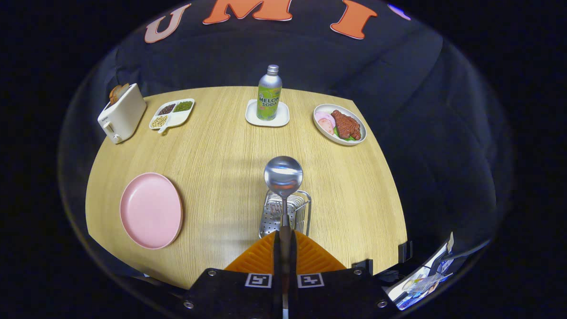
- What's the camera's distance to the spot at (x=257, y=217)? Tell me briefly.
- Estimated at 30.5 cm.
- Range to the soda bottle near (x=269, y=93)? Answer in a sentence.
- The soda bottle near (x=269, y=93) sits about 37.3 cm away.
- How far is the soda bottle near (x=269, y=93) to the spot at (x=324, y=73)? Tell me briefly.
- Estimated: 40.9 cm.
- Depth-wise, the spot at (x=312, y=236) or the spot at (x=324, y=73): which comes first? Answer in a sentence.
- The spot at (x=312, y=236) is closer to the camera.
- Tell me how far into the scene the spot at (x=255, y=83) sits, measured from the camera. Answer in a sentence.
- The depth is 65.3 cm.
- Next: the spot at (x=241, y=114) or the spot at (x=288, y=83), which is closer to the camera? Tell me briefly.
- Closer: the spot at (x=241, y=114)
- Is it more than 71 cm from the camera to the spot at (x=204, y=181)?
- no
